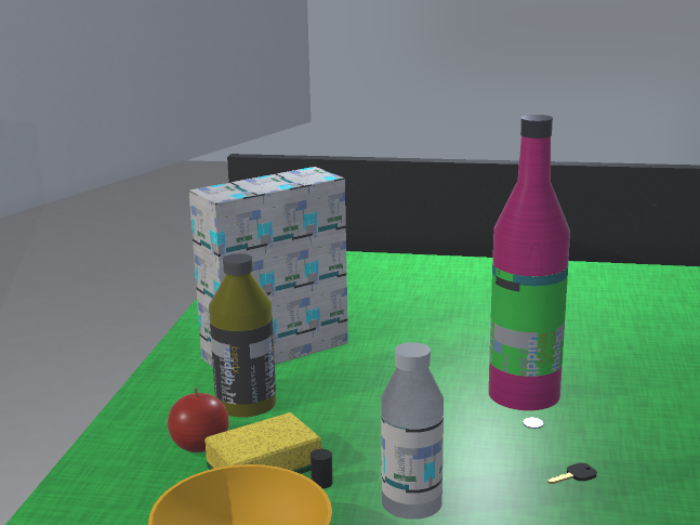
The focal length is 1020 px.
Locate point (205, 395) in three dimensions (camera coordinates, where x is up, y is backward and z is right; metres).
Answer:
(-0.130, -0.994, -0.142)

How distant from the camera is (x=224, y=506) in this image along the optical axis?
2.878 ft

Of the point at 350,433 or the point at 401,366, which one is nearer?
the point at 401,366

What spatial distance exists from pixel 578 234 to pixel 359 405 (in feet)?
1.76

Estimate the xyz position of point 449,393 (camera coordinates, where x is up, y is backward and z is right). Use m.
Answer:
(-0.142, -1.108, 0.108)

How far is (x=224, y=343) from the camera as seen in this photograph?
1039mm

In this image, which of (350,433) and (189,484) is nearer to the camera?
(189,484)

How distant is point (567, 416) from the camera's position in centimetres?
105.8

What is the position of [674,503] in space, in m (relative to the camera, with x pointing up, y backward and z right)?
(-0.212, -0.907, 0.285)

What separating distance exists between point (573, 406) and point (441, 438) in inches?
9.87

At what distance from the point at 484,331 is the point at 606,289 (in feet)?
0.73

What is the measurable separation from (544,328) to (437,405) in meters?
0.22

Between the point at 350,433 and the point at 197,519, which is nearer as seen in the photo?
the point at 197,519

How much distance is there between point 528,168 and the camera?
1006mm

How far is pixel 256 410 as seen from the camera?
1.06 meters

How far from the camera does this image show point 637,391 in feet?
3.63

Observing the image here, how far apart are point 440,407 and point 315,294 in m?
0.35

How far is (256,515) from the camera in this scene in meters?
0.88

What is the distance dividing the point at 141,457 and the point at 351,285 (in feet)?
1.63

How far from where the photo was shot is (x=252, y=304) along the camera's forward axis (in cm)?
103.1

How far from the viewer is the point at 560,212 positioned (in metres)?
1.02
